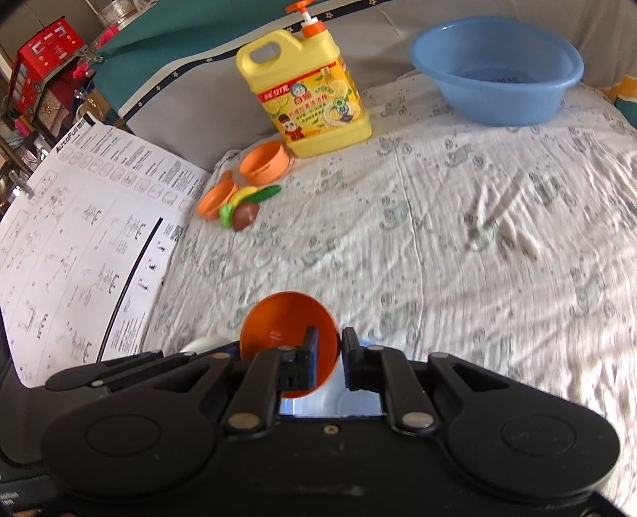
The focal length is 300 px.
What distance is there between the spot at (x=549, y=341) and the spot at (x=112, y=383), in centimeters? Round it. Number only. 31
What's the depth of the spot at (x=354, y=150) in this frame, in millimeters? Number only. 445
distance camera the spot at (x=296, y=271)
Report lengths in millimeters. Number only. 365
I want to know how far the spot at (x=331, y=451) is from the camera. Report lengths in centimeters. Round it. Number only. 5
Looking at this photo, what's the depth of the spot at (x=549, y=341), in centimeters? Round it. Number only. 19
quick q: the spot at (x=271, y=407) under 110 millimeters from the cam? Yes.
